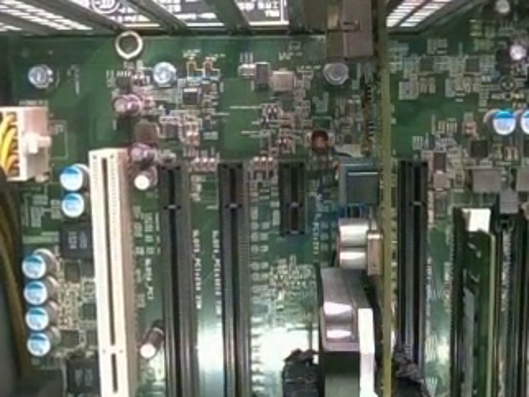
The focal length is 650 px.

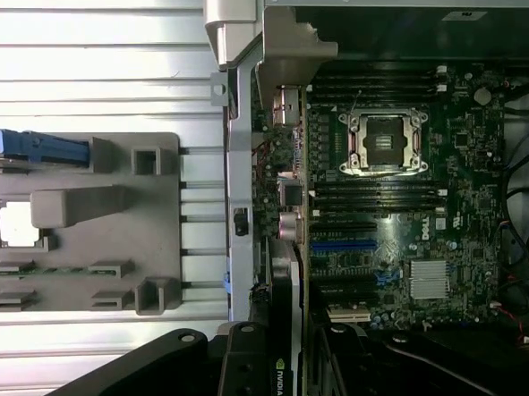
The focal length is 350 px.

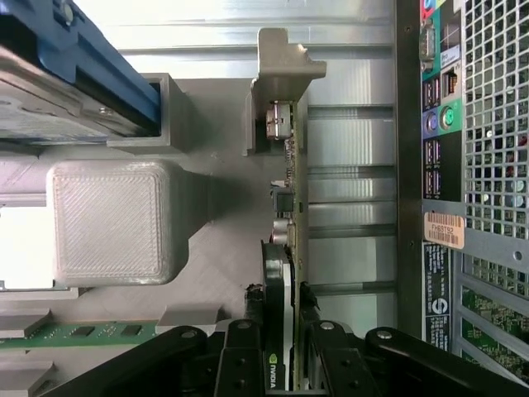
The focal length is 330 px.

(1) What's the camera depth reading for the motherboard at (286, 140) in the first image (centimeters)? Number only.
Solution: 22.2
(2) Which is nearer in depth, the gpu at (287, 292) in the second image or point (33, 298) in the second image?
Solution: gpu at (287, 292) in the second image
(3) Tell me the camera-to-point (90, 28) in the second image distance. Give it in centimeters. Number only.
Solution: 40.2
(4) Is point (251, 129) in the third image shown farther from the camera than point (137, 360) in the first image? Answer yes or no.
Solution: No.
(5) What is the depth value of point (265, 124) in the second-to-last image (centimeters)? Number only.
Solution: 39.1
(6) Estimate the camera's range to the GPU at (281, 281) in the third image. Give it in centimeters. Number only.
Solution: 13.3
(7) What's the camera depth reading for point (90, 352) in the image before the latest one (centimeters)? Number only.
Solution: 42.2
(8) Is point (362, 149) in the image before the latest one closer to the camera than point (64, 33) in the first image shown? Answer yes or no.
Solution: No.
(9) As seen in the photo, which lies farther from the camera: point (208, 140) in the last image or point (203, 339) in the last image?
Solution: point (208, 140) in the last image
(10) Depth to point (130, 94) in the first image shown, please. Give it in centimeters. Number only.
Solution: 22.2
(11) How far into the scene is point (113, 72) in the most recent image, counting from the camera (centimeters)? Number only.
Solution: 11.5
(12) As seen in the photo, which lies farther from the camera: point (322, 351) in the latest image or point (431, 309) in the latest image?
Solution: point (431, 309) in the latest image
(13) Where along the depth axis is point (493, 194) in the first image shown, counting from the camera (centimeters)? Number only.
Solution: 21.8
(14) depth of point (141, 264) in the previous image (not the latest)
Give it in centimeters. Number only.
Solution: 41.3
